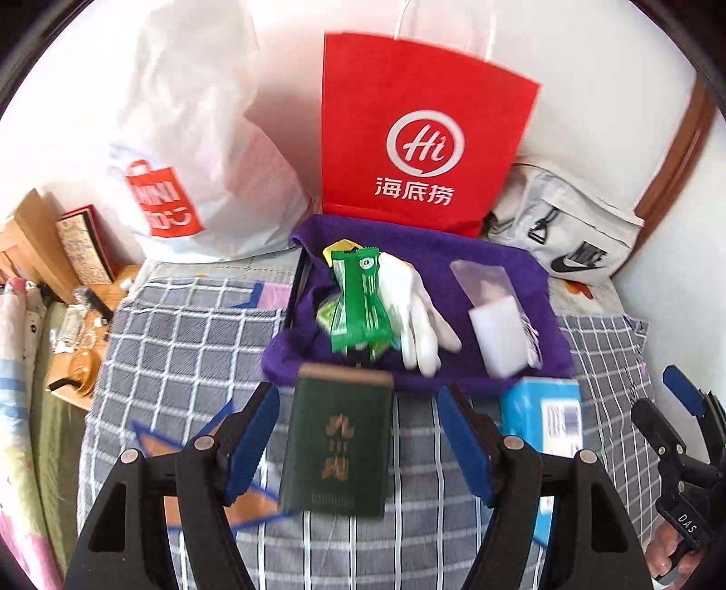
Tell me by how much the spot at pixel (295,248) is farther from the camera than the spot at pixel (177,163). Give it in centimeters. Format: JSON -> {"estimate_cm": 18.4}
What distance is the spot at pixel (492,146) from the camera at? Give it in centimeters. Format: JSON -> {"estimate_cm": 24.6}
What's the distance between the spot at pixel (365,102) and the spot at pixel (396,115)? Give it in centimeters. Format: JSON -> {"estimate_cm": 3.5}
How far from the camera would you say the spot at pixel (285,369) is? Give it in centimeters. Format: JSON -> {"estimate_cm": 24.1}
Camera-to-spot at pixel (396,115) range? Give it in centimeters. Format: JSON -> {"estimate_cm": 22.8}
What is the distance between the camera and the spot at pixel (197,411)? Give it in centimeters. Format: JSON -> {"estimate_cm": 24.0}
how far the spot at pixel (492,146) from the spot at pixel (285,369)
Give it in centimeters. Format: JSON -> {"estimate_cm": 32.3}
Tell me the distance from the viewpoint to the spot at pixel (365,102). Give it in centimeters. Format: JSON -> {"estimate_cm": 21.8}
